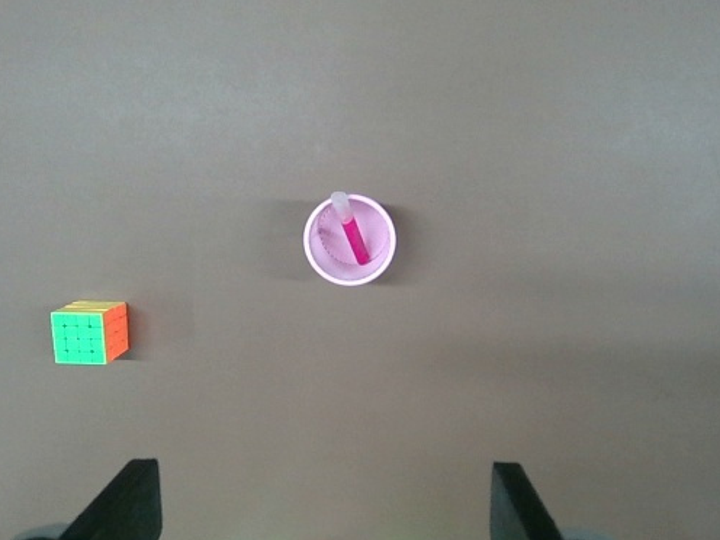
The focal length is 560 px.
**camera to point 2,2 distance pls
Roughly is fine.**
62 cm

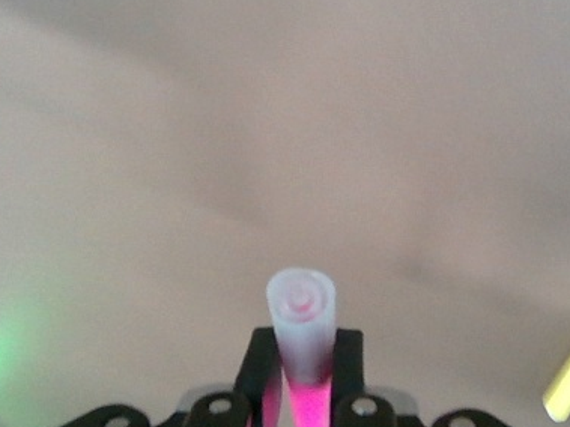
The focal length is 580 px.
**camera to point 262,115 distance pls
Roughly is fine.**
30 cm

